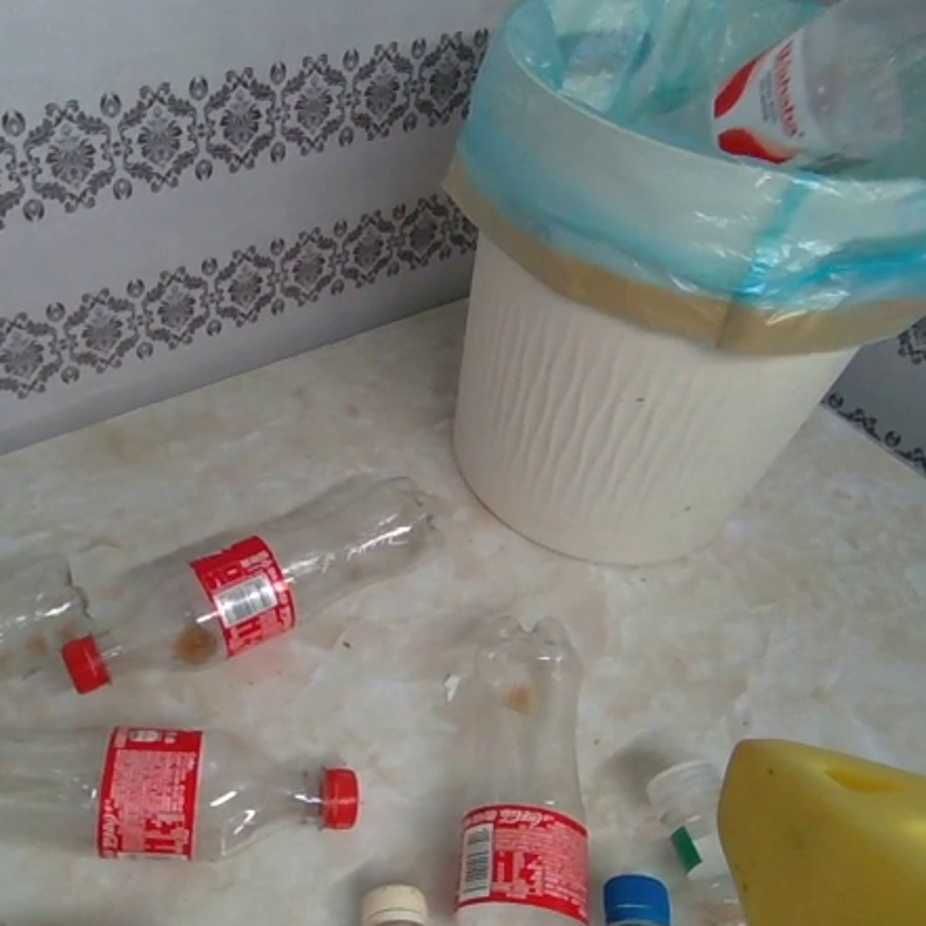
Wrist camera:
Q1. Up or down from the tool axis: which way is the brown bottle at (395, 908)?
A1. In the gripper frame, the vertical direction toward the brown bottle at (395, 908) is down.

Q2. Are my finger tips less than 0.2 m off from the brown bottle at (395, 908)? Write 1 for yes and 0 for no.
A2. 0

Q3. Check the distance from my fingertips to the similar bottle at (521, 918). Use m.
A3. About 0.327 m straight-line.

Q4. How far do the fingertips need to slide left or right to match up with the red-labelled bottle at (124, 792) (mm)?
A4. 108 mm to the left.

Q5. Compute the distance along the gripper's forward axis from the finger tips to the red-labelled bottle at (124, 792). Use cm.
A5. Around 21.5 cm forward.

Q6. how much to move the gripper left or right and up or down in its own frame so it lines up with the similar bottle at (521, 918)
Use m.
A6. Shift 0.076 m to the right and 0.267 m down.

